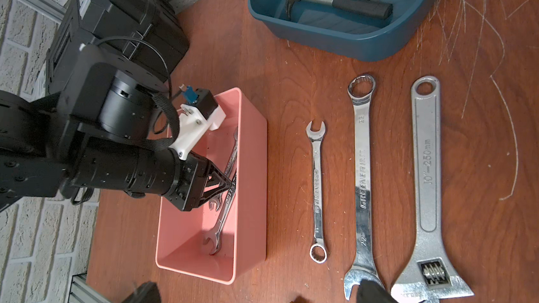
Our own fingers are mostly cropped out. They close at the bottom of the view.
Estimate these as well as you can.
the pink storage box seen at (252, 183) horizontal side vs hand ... left
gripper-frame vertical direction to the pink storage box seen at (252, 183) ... down
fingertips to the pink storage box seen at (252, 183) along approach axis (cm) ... 20
